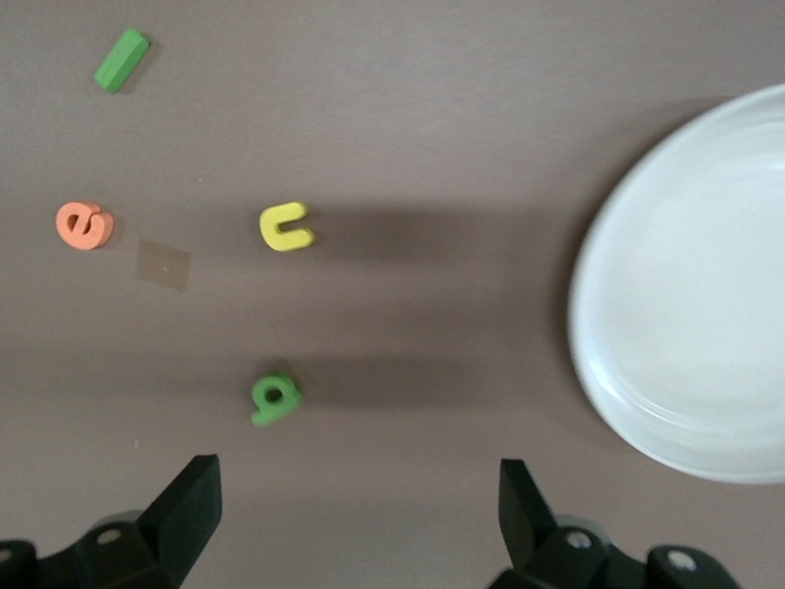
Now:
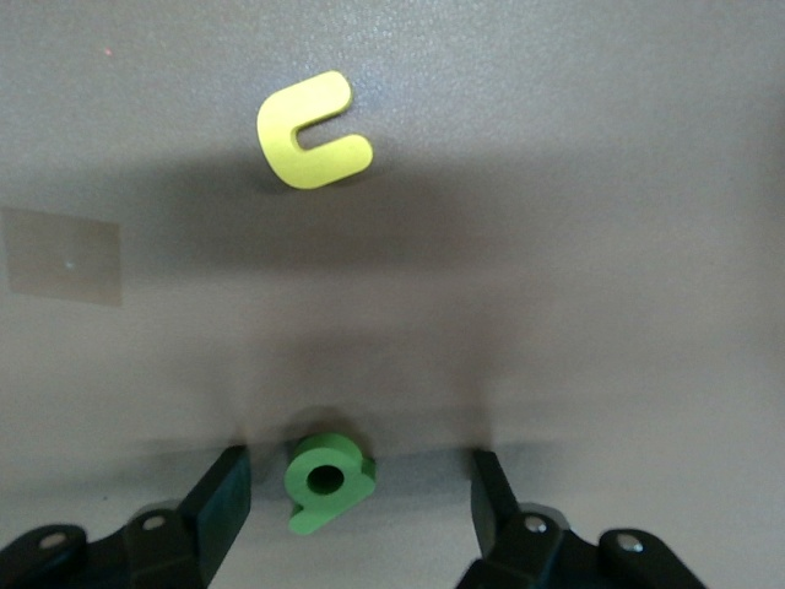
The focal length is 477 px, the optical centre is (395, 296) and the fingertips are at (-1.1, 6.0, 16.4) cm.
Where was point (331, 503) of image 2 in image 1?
[275, 410]
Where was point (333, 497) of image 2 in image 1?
[276, 406]
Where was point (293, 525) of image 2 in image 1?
[253, 419]
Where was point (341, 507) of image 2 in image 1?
[280, 413]
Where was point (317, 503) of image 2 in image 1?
[267, 408]
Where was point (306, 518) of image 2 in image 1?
[260, 416]
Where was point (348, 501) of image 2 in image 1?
[284, 410]
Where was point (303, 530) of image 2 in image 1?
[259, 424]
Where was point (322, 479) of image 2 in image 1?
[272, 395]
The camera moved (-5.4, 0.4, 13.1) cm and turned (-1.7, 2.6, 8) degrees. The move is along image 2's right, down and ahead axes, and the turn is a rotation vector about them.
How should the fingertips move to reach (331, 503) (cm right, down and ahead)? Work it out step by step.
In image 1: (275, 410)
Lens distortion: small
Without the rotation = (275, 410) rotated by (1.7, -2.6, -8) degrees = (269, 414)
Shift in y = 414 − 503 = -89 px
Pixels from centre = 414 − 296 = 118 px
Depth = (focal length × move down − pixels from centre × move ahead) ÷ shift = (477 × 0.4 − 118 × 13.1) ÷ (-89) = (190.8 − 1545.8) ÷ (-89) = -1355 ÷ (-89) = 15.2 cm
Right of the camera = (x − centre x) × depth ÷ focal length = (331 − 395) × 15.2 ÷ 477 = -2.0 cm
Down from the camera = (y − centre y) × depth ÷ focal length = (503 − 296) × 15.2 ÷ 477 = 6.6 cm
Offset = (right, down, depth) − fingertips = (-2.0, 6.6, 15.2) − (-1.1, 6.0, 16.4) = (-0.9, 0.6, -1.2) cm
Between the fingers? yes
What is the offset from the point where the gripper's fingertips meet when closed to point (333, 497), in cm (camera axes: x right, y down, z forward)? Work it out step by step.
In image 1: (276, 406)
Lens distortion: small
Without the rotation = (276, 406) rotated by (1.7, -2.6, -8) degrees = (269, 409)
Shift in y = 409 − 497 = -88 px
Pixels from centre = 409 − 296 = 113 px
Depth = (focal length × move down − pixels from centre × move ahead) ÷ shift = (477 × 0.4 − 113 × 13.1) ÷ (-88) = (190.8 − 1480.3) ÷ (-88) = -1289.5 ÷ (-88) = 14.7 cm
Right of the camera = (x − centre x) × depth ÷ focal length = (333 − 395) × 14.7 ÷ 477 = -1.9 cm
Down from the camera = (y − centre y) × depth ÷ focal length = (497 − 296) × 14.7 ÷ 477 = 6.2 cm
Offset = (right, down, depth) − fingertips = (-1.9, 6.2, 14.7) − (-1.1, 6.0, 16.4) = (-0.8, 0.2, -1.7) cm
Between the fingers? yes
